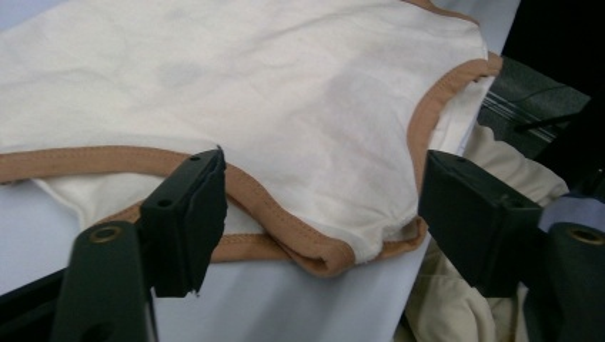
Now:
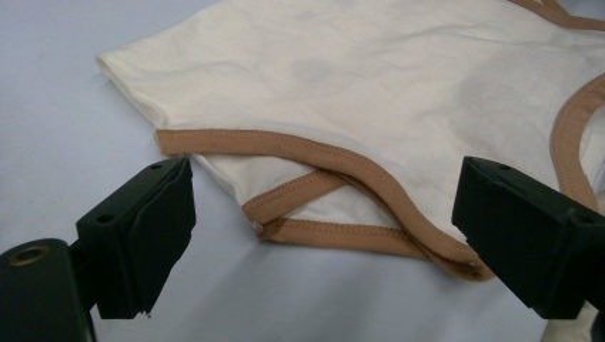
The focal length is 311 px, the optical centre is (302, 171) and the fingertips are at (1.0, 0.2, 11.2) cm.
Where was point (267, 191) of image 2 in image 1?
[116, 213]
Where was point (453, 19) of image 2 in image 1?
[328, 12]
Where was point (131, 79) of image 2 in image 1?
out of view
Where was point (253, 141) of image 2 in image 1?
[105, 158]
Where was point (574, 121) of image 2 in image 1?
[429, 113]
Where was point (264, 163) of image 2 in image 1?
[118, 180]
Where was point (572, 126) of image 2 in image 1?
[427, 117]
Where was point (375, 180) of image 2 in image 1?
[232, 183]
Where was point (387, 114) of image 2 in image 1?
[255, 116]
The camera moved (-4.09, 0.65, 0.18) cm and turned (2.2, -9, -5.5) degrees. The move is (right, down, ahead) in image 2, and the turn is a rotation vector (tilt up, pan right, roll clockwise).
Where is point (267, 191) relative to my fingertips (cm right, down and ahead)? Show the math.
Same point in image 1: (116, 213)
Lens distortion: small
Without the rotation = (116, 213) rotated by (-2.2, 9, 5.5) degrees = (173, 207)
Shift in x = 173 - 267 = -94 px
Pixels from centre = 173 - 302 = -129 px
Depth = (focal length · move right - pixels from centre · move ahead) / shift = (311 · (-4.09) - (-129) · 0.18) / (-94) = (-1271.99 - (-23.22)) / (-94) = -1248.77 / (-94) = 13.3 cm
Right of the camera = (x - centre x) · depth / focal length = (267 - 302) · 13.3 / 311 = -1.5 cm
Down from the camera = (y - centre y) · depth / focal length = (191 - 171) · 13.3 / 311 = 0.9 cm
From the fingertips = (right, down, depth) - fingertips = (-1.5, 0.9, 13.3) - (1.0, 0.2, 11.2) = (-2.5, 0.7, 2.1) cm
Between the fingers? no
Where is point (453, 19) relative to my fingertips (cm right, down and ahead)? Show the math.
Same point in image 1: (328, 12)
Lens distortion: small
Without the rotation = (328, 12) rotated by (-2.2, 9, 5.5) degrees = (392, 28)
Shift in x = 392 - 453 = -61 px
Pixels from centre = 392 - 302 = 90 px
Depth = (focal length · move right - pixels from centre · move ahead) / shift = (311 · (-4.09) - 90 · 0.18) / (-61) = (-1271.99 - 16.2) / (-61) = -1288.19 / (-61) = 21.1 cm
Right of the camera ≈ 10.3 cm
Down from the camera ≈ -10.5 cm
From the fingertips = (right, down, depth) - fingertips = (10.3, -10.5, 21.1) - (1.0, 0.2, 11.2) = (9.3, -10.7, 9.9) cm
Between the fingers? no
